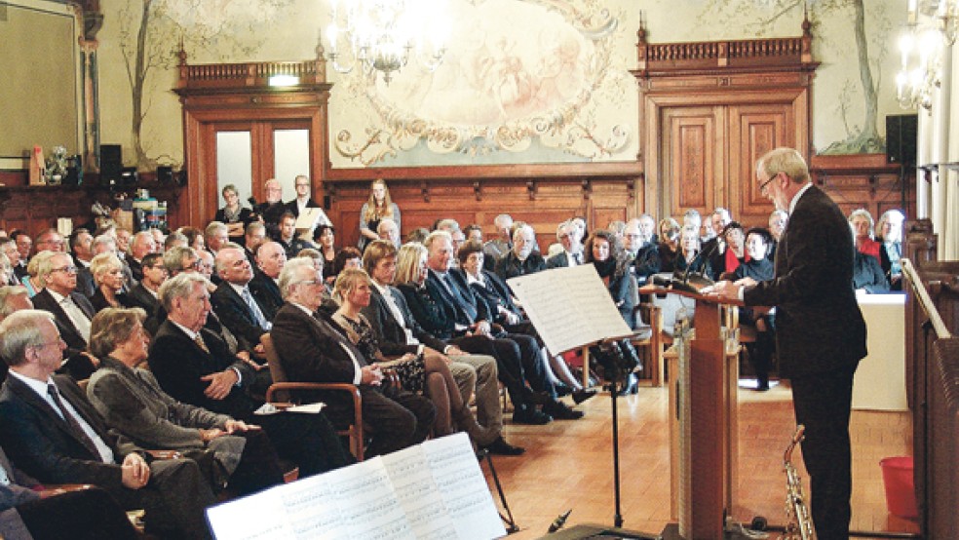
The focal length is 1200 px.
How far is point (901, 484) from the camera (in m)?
5.17
